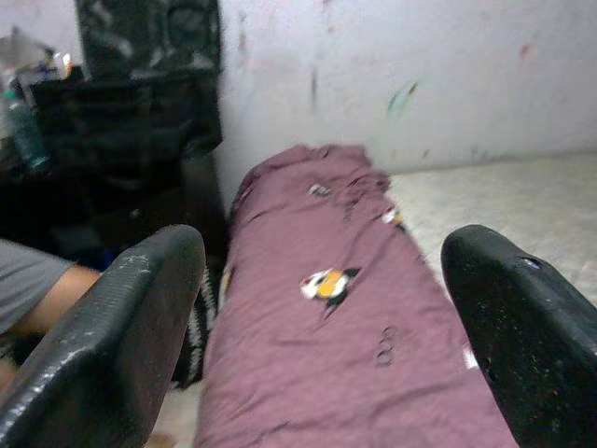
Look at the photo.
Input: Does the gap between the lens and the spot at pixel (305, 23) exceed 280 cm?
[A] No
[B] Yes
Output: A
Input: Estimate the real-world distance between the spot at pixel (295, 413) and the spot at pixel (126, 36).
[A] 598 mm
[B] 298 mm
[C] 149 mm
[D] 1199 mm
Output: D
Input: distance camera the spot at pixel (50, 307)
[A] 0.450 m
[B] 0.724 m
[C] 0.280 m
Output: B
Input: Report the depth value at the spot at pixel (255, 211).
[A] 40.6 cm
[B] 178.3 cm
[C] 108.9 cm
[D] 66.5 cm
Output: C
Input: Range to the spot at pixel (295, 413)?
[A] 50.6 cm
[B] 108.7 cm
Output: A
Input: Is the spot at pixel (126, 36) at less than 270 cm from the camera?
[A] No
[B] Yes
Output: B
